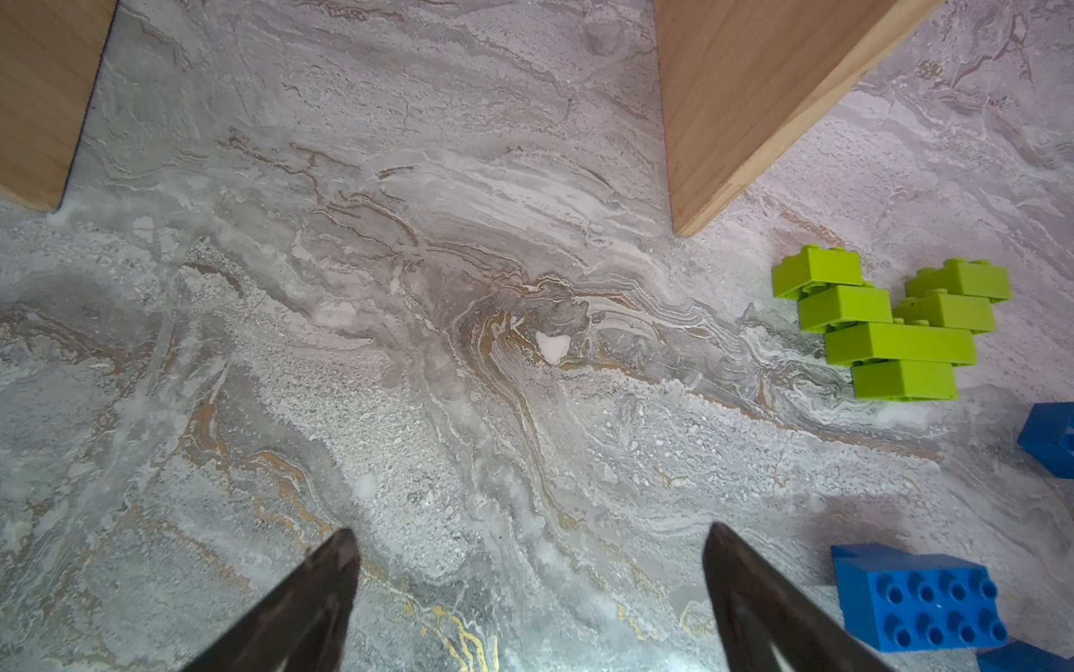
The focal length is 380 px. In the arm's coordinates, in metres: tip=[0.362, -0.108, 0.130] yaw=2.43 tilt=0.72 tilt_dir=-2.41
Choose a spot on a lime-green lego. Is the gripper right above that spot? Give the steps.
Lime-green lego: pixel (814, 269)
Going straight down, the gripper lands at: (511, 482)
Gap right in the image: about 0.173 m
Gap up in the image: about 0.110 m
Image right, in the arm's axes = (cos(yaw), sin(yaw)) = (cos(2.43), sin(2.43)) = (-0.757, 0.653)
Image up, in the arm's axes = (-sin(yaw), cos(yaw)) = (-0.653, -0.757)
Move = gap right * image right + gap up * image up = 0.173 * (-0.757, 0.653) + 0.110 * (-0.653, -0.757) = (-0.203, 0.030) m
New position = tip + move = (0.362, -0.108) + (-0.203, 0.030) = (0.159, -0.078) m
Distance to move = sqrt((-0.203)^2 + 0.030^2) = 0.205 m
Lined up (within 0.02 m)? 0.205 >= 0.02, so no
